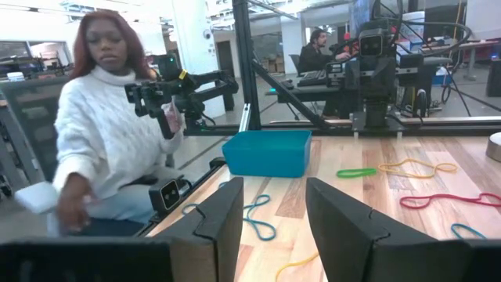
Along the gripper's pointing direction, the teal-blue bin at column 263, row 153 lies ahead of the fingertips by 0.39 metres.
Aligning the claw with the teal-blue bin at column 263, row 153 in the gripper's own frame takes 0.01 metres to the right and 0.15 metres down.
